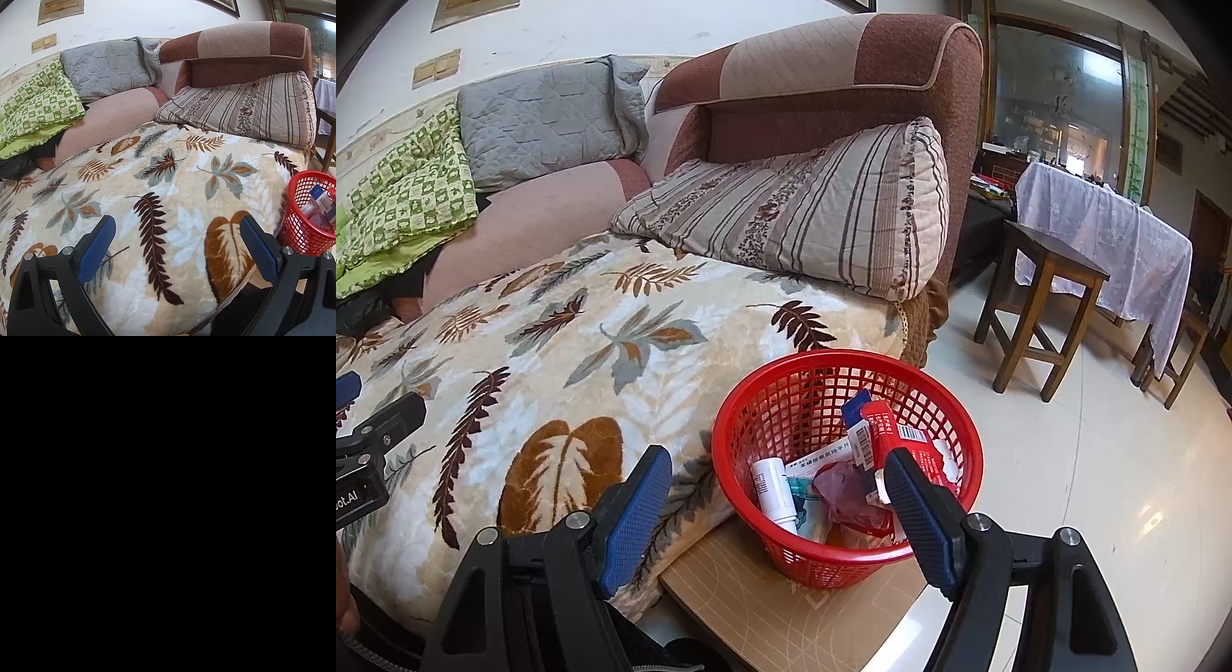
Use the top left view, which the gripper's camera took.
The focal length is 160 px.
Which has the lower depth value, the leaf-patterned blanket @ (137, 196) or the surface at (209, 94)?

the leaf-patterned blanket @ (137, 196)

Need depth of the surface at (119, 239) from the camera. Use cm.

23.7 cm

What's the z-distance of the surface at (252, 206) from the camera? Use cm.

25.8 cm

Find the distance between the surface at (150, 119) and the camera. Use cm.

82.0 cm

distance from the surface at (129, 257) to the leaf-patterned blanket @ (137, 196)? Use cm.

15.0 cm

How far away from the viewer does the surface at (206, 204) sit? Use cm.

28.1 cm

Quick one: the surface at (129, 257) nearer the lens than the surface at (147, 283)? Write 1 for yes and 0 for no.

0

